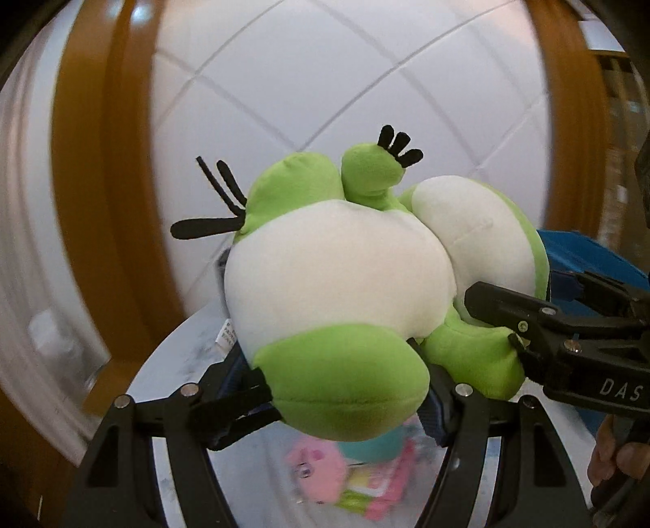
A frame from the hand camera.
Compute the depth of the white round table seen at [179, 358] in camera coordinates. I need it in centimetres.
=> The white round table seen at [179, 358] sits about 49.6 centimetres away.
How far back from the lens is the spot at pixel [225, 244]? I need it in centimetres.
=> Estimated at 68.1 centimetres.
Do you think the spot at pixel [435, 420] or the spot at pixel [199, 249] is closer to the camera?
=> Looks like the spot at pixel [435, 420].
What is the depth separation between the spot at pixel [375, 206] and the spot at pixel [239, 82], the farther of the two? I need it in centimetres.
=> Roughly 37.2 centimetres.
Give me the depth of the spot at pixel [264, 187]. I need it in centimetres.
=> Roughly 10.0 centimetres from the viewpoint.
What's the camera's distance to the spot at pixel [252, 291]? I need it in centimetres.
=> Its depth is about 8.6 centimetres.
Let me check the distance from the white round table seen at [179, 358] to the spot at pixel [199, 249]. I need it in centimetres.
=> I'd say 32.9 centimetres.
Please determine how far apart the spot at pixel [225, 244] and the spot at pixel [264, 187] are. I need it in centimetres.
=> ~63.9 centimetres
